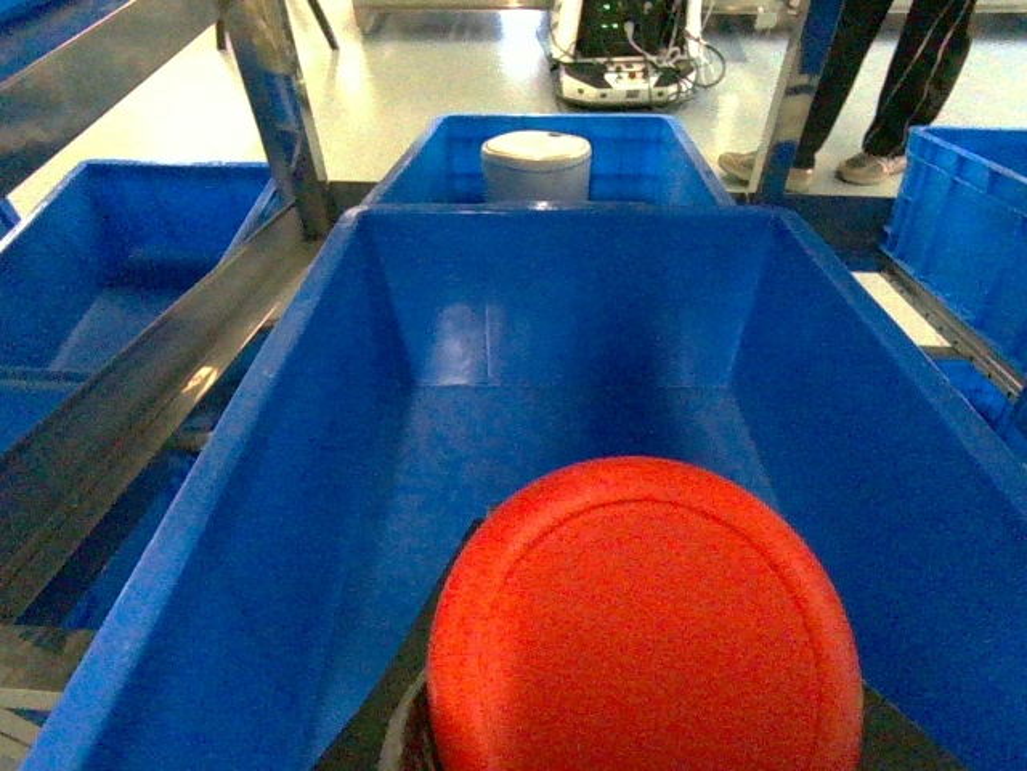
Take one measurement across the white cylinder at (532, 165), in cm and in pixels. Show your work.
Physical size ≈ 14.1 cm
Opposite edges: (481, 165), (589, 167)
Apparent size = √((589 - 481)² + (167 - 165)²) = 108 px
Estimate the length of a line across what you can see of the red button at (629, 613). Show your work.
Physical size ≈ 4.1 cm
Opposite edges: (435, 613), (844, 613)
Apparent size = 844 - 435 = 409 px
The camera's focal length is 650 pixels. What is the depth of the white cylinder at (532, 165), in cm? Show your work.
Depth = focal length · physical size / apparent size = 650 · 14.1 / 108 = 84.9 cm
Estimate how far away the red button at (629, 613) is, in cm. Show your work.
Depth = focal length · physical size / apparent size = 650 · 4.1 / 409 = 6.5 cm
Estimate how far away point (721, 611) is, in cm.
6.2
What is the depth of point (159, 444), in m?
0.580
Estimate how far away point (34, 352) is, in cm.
93.0
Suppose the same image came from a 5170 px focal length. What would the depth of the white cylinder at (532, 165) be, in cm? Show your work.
Depth = focal length · physical size / apparent size = 5170 · 14.1 / 108 = 675.0 cm
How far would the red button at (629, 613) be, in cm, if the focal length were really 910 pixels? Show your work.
Depth = focal length · physical size / apparent size = 910 · 4.1 / 409 = 9.1 cm
